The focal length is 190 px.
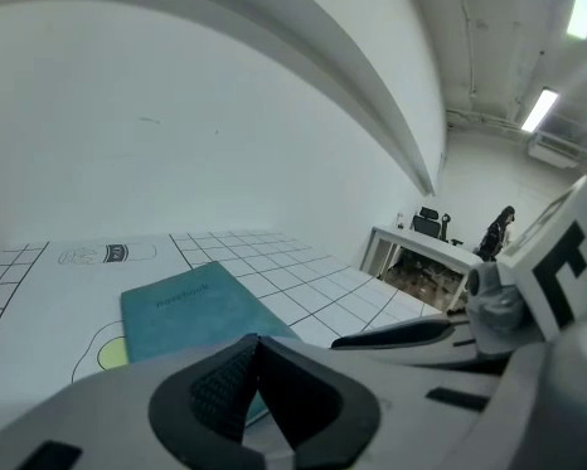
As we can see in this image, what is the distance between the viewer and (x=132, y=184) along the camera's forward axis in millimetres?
334

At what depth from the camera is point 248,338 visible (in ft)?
0.319

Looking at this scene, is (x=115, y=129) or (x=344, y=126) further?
(x=344, y=126)

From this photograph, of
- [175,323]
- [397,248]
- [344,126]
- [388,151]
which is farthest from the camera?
[397,248]

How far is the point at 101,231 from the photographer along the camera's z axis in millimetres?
303

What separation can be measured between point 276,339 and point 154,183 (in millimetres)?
460

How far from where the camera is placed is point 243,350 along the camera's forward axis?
0.269 feet

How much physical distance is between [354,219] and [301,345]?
1229mm

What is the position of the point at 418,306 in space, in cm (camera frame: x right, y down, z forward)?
(27.8, 15.1, 37.7)

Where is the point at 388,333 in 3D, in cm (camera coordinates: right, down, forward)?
(7.6, 7.5, 13.5)

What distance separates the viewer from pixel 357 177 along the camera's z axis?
109.2cm

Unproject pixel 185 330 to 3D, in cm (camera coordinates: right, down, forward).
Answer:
(-10.5, 9.8, 15.8)

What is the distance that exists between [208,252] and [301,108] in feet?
1.974

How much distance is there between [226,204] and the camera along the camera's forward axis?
541 millimetres

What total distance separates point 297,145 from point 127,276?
0.665 metres

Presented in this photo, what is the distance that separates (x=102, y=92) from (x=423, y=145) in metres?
2.228

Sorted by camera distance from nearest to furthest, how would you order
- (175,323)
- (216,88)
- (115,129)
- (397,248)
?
(175,323) → (115,129) → (216,88) → (397,248)

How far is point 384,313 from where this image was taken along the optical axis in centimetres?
33.0

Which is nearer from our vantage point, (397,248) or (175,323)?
(175,323)

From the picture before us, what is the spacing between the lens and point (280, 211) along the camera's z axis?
72.0 centimetres

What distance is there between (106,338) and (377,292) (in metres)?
0.469

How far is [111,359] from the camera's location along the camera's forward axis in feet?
0.353

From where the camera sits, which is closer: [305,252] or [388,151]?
[305,252]
